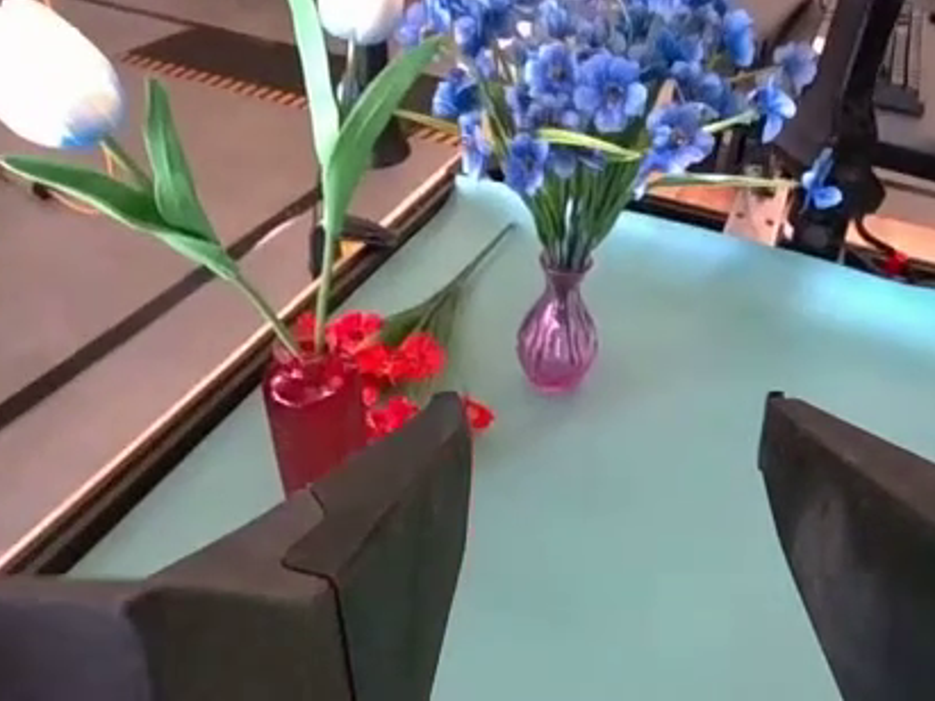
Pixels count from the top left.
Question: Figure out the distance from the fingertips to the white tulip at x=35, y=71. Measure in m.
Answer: 0.214 meters

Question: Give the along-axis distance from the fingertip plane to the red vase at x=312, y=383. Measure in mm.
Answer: 255 millimeters

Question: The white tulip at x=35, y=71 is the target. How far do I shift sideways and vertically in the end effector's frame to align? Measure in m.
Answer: Left 0.165 meters, up 0.045 meters

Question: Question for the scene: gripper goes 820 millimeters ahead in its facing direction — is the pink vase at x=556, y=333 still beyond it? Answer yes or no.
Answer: No

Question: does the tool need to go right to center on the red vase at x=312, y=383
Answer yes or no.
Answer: No

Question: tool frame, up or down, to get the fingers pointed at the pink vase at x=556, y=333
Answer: Down

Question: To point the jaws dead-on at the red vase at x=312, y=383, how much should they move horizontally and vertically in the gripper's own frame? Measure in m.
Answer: Left 0.140 meters, down 0.120 meters

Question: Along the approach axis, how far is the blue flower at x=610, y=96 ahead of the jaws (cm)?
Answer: 28.1 centimeters

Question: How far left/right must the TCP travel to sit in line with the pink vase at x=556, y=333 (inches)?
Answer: Left 0.4 inches

